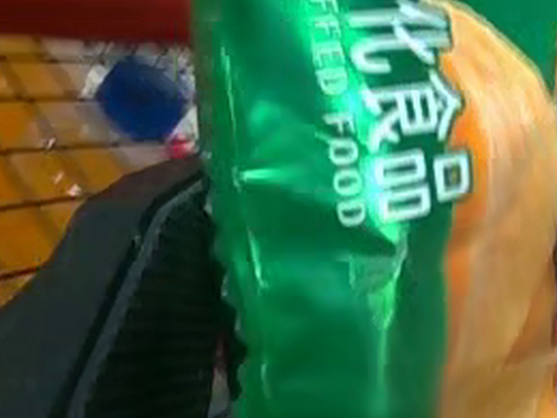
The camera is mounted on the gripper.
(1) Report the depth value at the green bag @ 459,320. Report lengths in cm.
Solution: Roughly 7.9 cm from the viewpoint.
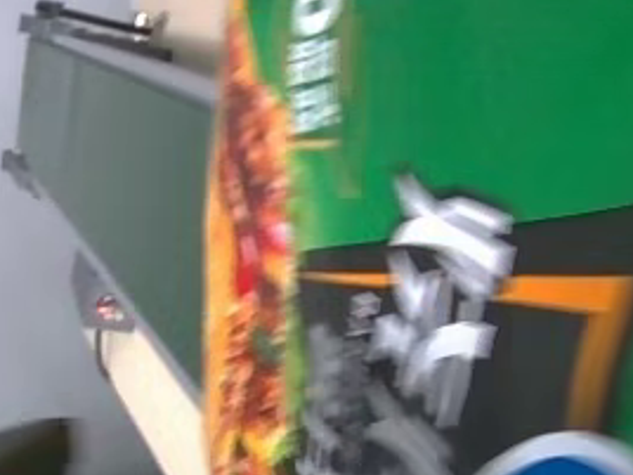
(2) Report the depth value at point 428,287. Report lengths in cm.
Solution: Roughly 9.8 cm from the viewpoint.
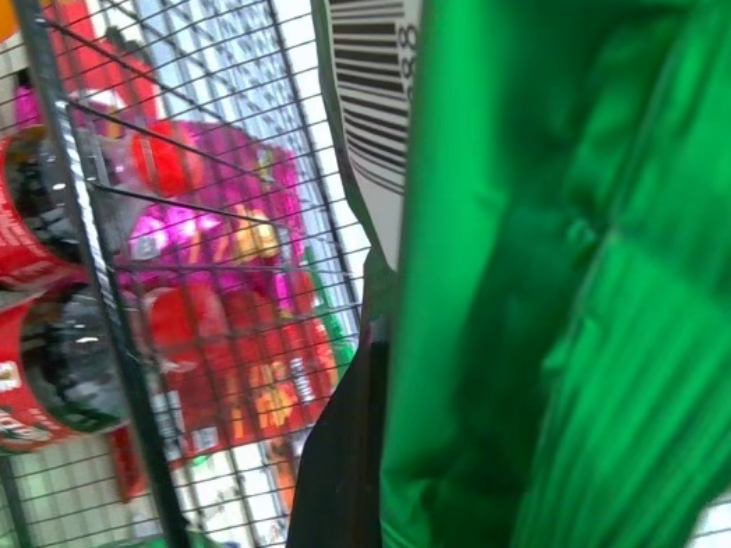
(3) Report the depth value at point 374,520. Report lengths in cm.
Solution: Roughly 5.9 cm from the viewpoint.
